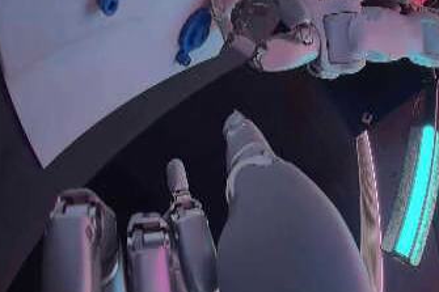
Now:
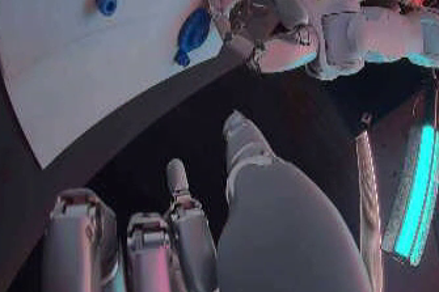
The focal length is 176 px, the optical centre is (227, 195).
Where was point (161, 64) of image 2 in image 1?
[163, 64]
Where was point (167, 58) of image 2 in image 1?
[168, 57]
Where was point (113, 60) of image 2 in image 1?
[114, 60]
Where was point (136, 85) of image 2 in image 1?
[137, 85]
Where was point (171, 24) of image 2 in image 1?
[172, 23]
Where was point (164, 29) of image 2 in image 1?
[165, 29]
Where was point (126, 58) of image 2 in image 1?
[127, 57]
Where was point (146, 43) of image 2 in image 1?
[147, 43]
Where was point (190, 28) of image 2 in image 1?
[191, 27]
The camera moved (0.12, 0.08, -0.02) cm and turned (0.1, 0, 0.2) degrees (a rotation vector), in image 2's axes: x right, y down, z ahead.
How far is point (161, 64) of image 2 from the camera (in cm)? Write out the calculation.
Match in image 1: (163, 64)
Lens distortion: too large to triangulate
Depth ≈ 23.1 cm
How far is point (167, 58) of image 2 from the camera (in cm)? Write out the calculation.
Match in image 1: (168, 57)
Lens distortion: too large to triangulate
Depth ≈ 23.0 cm
